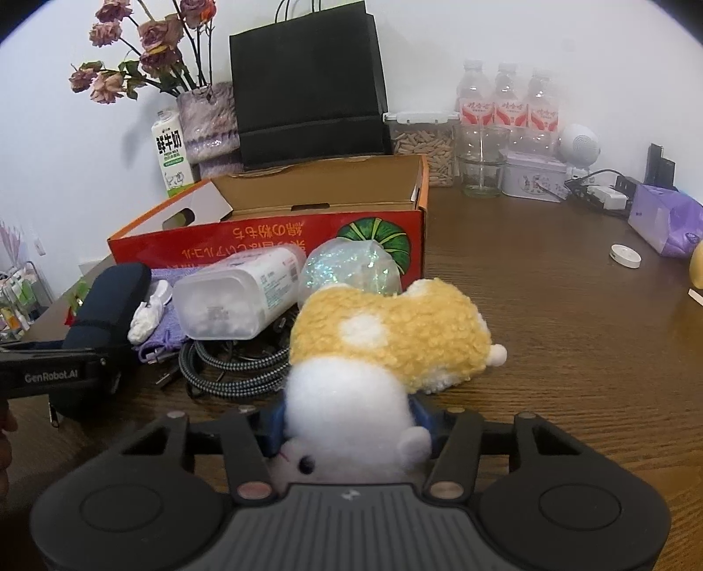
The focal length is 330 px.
Query: is the surface at (249, 379) more distant from the lens than the surface at (577, 464)
Result: Yes.
Query: Could you estimate how far the surface at (434, 297) is from the camera?
Result: 0.134 meters.
Query: Please identify which of the surface at (560, 267) and the surface at (90, 271) is nearest the camera.
Result: The surface at (560, 267).
Query: What's the z-distance of the surface at (466, 51) from the camera?
Result: 0.414 meters.
